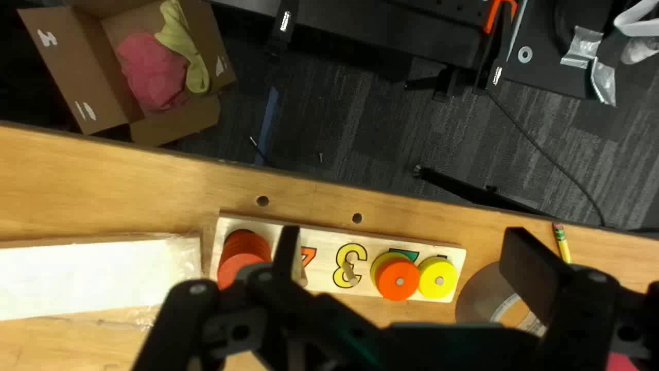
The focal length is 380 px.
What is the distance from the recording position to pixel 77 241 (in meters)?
0.27

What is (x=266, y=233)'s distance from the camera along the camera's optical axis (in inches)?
11.87

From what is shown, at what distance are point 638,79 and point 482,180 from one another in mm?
702

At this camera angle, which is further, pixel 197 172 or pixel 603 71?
pixel 603 71

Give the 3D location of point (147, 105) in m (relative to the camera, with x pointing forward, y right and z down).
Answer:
(1.063, -0.516, -0.229)

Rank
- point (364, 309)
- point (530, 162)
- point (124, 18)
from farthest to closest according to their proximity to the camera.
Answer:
point (530, 162), point (124, 18), point (364, 309)

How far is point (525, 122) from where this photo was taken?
137.6 centimetres

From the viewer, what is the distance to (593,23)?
1.533 ft

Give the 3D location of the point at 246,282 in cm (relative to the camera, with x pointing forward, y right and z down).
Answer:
(11.4, -2.5, 2.9)

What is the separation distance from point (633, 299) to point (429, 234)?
229 millimetres

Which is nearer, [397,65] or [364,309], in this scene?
[364,309]

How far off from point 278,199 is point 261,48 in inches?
37.44

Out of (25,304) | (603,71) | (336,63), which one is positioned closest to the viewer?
(25,304)

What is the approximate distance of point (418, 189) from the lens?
4.434 feet

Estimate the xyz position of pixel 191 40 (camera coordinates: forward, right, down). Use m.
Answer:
(1.031, -0.381, -0.400)

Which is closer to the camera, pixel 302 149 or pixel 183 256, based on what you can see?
pixel 183 256

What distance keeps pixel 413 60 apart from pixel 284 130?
47.7cm

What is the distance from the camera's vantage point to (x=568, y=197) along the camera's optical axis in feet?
4.96

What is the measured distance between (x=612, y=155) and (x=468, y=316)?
1518 millimetres

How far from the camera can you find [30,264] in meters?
0.26

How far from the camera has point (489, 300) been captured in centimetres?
33.4

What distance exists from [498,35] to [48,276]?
48.1 cm

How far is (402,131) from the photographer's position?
1.29 m
